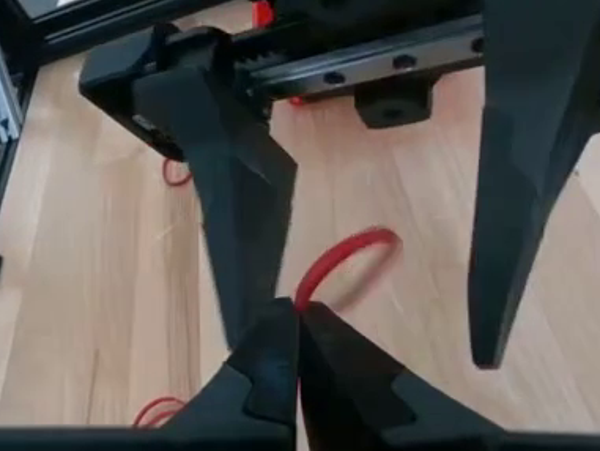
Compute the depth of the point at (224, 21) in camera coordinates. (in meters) Around 0.490 m
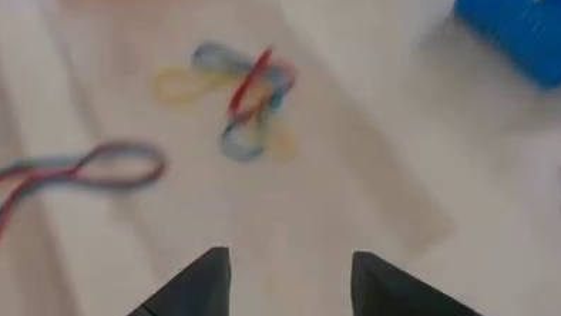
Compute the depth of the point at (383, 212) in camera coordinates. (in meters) Around 0.303 m
